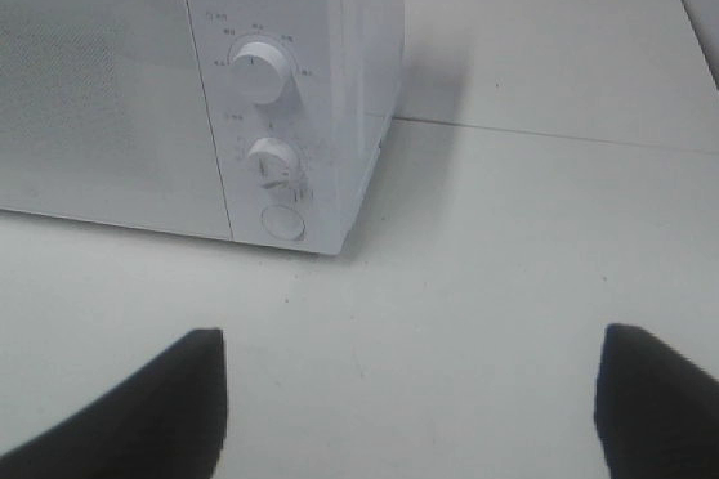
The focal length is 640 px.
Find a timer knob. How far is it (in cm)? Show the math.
Pixel: (262, 68)
Edge pixels: (239, 49), (282, 92)
Span in the image = sqrt((282 - 239)^2 + (92 - 49)^2) = 61 px
True span: about 3.7 cm
Depth = focal length * true span / span in the image = 640 * 3.7 / 61 = 38.8 cm
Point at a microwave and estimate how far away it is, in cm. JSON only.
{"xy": [201, 70], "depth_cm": 44.3}
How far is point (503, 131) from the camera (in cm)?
72.5
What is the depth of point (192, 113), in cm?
46.9
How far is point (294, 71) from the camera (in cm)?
43.2
